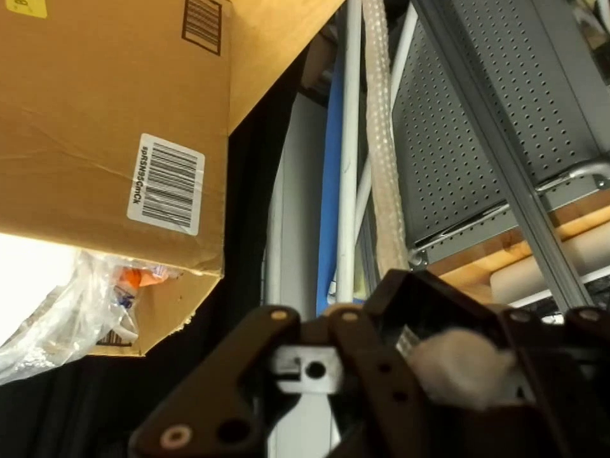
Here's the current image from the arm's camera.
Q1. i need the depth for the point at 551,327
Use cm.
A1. approx. 11.7 centimetres

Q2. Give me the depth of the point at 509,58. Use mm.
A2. approx. 1060 millimetres

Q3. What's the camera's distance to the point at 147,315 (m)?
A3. approx. 0.528 metres

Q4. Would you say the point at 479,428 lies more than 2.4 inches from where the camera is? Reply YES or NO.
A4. YES

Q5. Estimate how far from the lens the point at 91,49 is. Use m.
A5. approx. 0.378 metres

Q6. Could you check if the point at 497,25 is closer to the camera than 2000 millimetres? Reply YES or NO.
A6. YES

